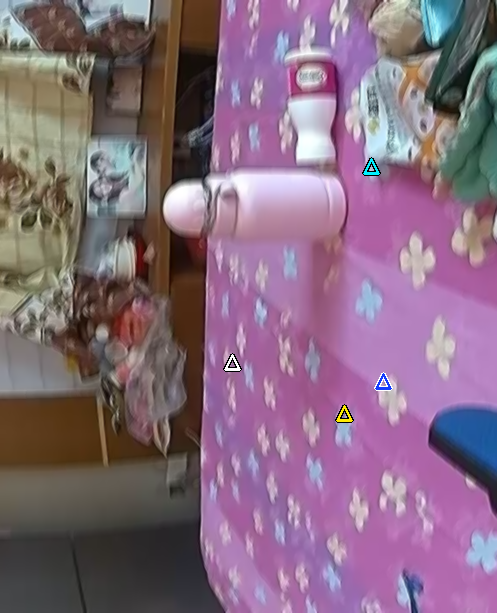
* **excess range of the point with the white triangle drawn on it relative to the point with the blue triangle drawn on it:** 39.3 centimeters.
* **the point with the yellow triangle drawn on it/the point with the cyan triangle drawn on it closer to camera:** The point with the cyan triangle drawn on it.
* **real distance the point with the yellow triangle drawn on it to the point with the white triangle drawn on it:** 34.4 centimeters.
